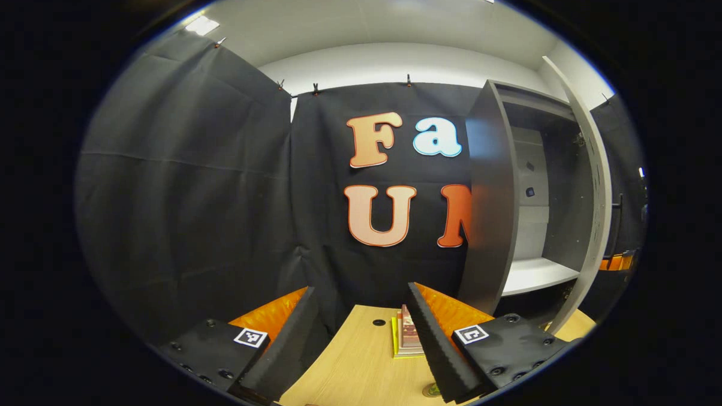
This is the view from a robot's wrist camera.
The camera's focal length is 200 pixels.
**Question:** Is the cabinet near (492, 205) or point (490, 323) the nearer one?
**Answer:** point (490, 323)

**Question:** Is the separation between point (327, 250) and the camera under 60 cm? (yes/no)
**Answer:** No

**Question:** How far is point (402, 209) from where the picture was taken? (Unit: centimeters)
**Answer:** 84.5

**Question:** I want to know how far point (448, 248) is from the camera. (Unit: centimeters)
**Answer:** 77.5

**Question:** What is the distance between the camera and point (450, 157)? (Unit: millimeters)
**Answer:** 789

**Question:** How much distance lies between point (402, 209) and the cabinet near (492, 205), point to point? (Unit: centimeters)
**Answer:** 43.4

